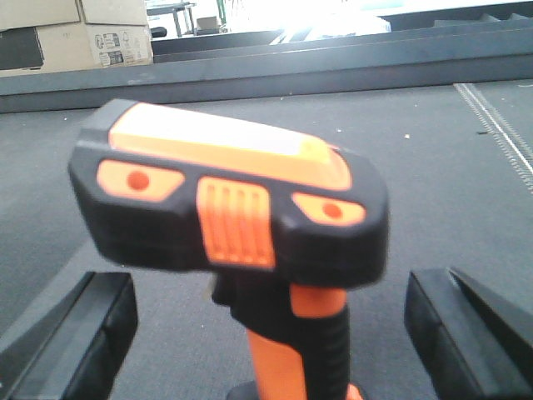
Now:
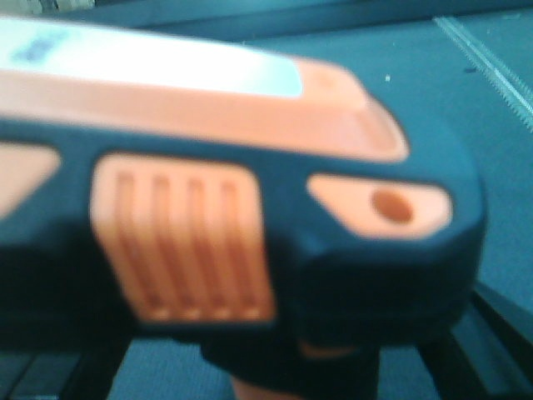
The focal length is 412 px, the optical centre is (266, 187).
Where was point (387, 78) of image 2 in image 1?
[407, 136]
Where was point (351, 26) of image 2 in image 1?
[378, 88]
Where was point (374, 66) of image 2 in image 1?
[396, 125]
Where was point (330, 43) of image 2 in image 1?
[358, 103]
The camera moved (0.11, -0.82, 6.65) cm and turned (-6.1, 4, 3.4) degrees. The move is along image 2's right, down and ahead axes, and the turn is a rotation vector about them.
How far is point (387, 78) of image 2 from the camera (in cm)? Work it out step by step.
Match in image 1: (407, 136)
Lens distortion: small
With the camera's turn undone = (407, 136) rotated by (6.1, -4, -3.4) degrees = (373, 85)
Shift in x = 373 - 387 = -14 px
Pixels from centre = 373 - 266 = 107 px
Depth = (focal length × move right - pixels from centre × move ahead) / shift = (412 × 0.11 - 107 × 6.65) / (-14) = (45.32 - 711.55) / (-14) = -666.23 / (-14) = 47.6 cm
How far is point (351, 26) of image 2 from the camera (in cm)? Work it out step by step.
Match in image 1: (378, 88)
Lens distortion: small
With the camera's turn undone = (378, 88) rotated by (6.1, -4, -3.4) degrees = (343, 36)
Shift in y = 36 - 26 = 10 px
Pixels from centre = 36 - 187 = -151 px
Depth = (focal length × move down - pixels from centre × move ahead) / shift = (412 × (-0.82) - (-151) × 6.65) / 10 = (-337.84 - (-1004.15)) / 10 = 666.31 / 10 = 66.6 cm
